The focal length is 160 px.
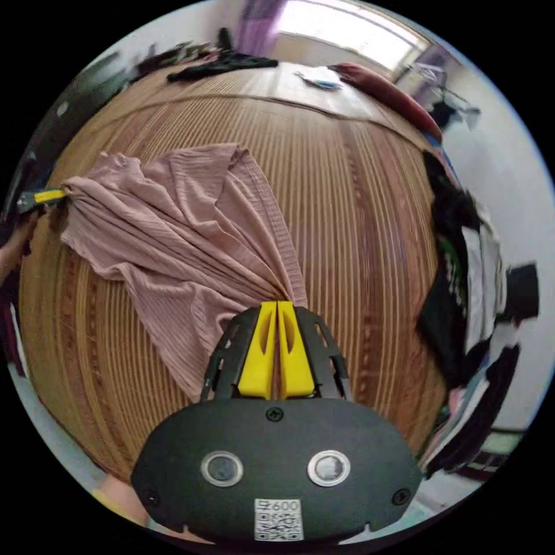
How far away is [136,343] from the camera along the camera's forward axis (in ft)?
0.41

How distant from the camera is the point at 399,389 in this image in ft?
0.47

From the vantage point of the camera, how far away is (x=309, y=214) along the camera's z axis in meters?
0.16

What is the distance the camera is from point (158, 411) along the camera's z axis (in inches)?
4.65

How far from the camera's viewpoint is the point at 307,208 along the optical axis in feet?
0.53
